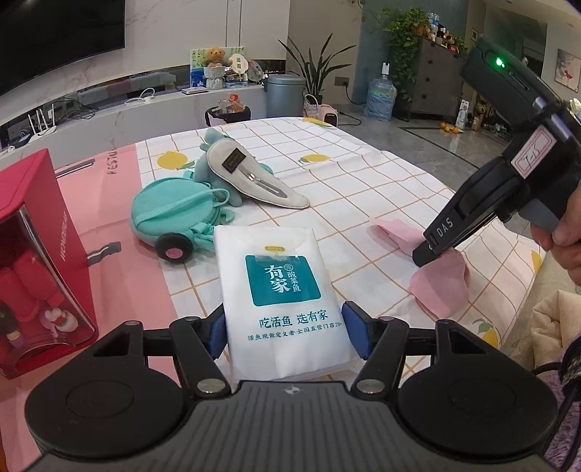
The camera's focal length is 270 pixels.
Q1. How far is it from the point at <283, 257> over to the point at <293, 109>? Use feet.
A1. The actual distance between the point at <283, 257> and the point at <293, 109> is close to 5.2 ft.

Q2. what depth is the point at <283, 257> at
Use feet.
A2. The camera is separated from the point at <283, 257> by 0.5 ft.

Q3. Depth estimate for the point at <104, 216>, please. Use feet.
A3. Seen from the camera, the point at <104, 216> lies at a depth of 0.8 ft.

